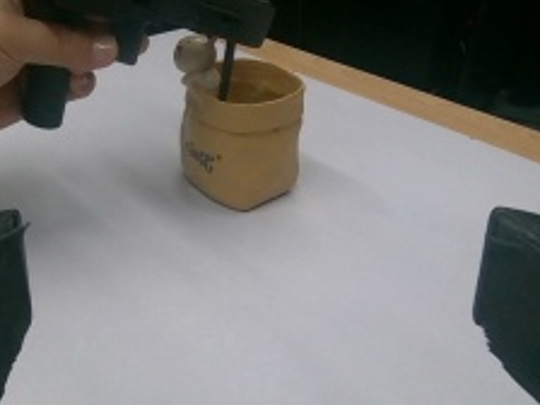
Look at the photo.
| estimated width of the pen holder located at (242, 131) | 8 cm. |
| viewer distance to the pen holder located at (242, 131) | 31 cm. |
